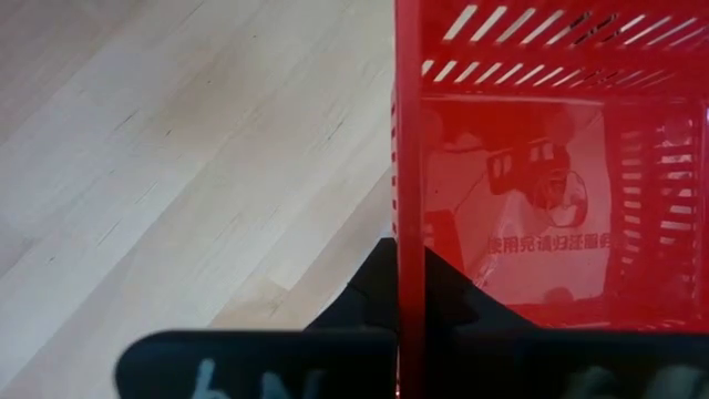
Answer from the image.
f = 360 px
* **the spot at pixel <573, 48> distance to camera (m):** 0.16
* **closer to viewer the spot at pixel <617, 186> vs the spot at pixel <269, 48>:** spot at pixel <617, 186>
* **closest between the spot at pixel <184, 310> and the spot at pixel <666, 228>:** spot at pixel <666, 228>
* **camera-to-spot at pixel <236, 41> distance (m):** 0.25
